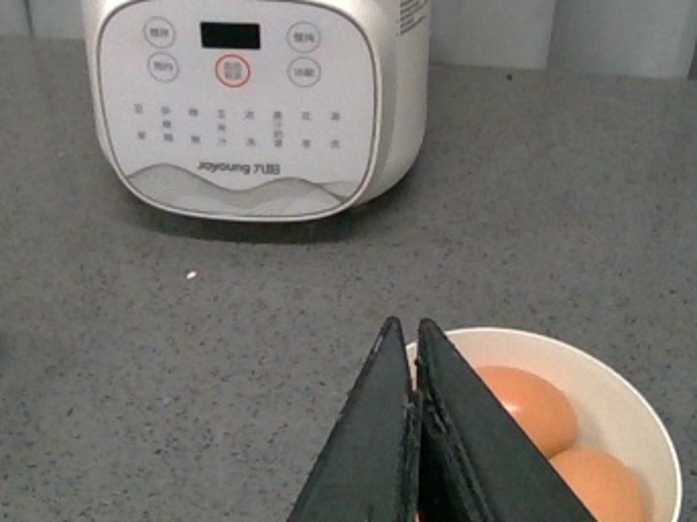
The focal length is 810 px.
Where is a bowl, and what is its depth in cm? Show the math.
Location: (620, 425)
Edge pixels: (513, 329), (677, 520)
Size in pixels = √((677 − 513)² + (520 − 329)²) = 252 px
Real size ≈ 9.6 cm
Depth = focal length × real size / size in pixels = 810 × 9.6 / 252 = 30.9 cm
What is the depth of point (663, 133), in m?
0.603
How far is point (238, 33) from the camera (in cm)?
40.5
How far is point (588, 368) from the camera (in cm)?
33.5
